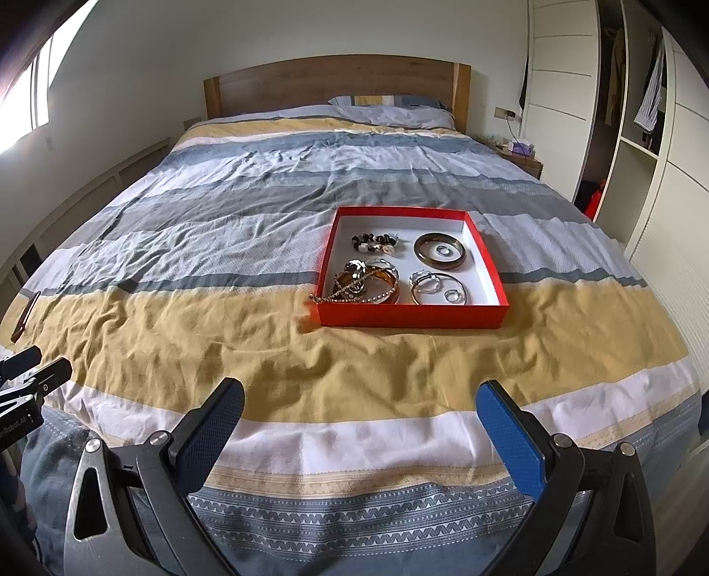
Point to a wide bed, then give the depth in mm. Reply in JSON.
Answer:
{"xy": [222, 248], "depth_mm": 394}

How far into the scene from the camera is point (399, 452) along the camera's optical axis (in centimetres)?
18.4

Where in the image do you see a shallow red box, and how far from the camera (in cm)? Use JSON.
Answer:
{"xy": [412, 317], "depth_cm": 27.2}

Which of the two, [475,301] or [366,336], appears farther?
[475,301]

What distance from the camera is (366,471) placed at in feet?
0.55

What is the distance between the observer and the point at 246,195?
0.55 m

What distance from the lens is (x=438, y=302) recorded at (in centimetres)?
31.4

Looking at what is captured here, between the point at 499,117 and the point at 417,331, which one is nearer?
the point at 417,331

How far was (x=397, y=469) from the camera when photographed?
16.8cm

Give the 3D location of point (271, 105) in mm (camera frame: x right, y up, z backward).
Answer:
(-607, 1340, -1437)

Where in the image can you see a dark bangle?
(423, 257)

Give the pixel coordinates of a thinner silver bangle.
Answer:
(461,286)

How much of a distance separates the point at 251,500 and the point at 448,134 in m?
1.52

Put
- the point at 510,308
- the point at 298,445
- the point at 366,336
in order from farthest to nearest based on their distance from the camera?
the point at 510,308 → the point at 366,336 → the point at 298,445

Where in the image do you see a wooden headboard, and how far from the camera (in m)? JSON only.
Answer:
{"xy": [337, 84], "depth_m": 1.369}

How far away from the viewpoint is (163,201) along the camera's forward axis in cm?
58.2

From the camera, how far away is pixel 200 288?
324mm

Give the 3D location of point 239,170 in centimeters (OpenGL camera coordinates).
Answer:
(-36.7, 39.9, -70.3)

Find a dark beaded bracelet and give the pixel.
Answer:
[375, 242]

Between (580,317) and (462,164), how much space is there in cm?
65.5

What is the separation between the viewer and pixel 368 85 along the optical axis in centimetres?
137.7

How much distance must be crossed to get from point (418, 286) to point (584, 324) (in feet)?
0.78

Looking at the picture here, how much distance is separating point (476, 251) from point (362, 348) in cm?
22.2
